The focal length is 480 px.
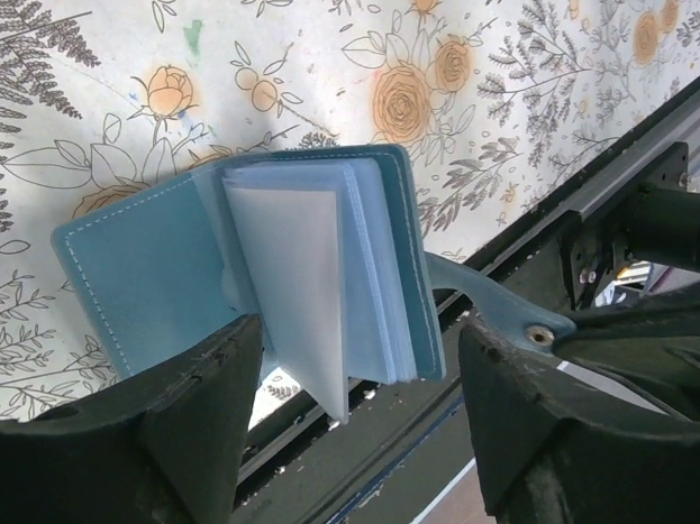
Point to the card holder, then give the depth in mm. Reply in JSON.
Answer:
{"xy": [166, 260], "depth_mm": 179}

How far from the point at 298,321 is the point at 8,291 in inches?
3.94

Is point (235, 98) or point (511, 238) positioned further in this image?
point (511, 238)

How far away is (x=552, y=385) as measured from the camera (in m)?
0.089

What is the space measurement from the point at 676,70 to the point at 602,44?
13.3 centimetres

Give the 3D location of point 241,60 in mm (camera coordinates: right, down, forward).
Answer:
(-44, -82, 196)

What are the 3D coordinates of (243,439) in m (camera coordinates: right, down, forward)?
(-0.028, 0.047, 0.128)

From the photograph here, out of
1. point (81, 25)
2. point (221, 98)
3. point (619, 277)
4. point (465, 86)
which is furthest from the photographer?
point (619, 277)

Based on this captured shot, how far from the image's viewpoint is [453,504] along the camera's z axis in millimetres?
359

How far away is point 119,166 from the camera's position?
18.0 cm

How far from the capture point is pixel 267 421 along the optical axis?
0.249m

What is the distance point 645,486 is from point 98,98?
0.618 ft

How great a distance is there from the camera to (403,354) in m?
0.170

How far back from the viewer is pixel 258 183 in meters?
0.173

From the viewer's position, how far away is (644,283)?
17.82 inches

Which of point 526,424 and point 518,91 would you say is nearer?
point 526,424

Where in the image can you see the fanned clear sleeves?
[290, 260]

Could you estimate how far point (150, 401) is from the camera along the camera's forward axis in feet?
0.266
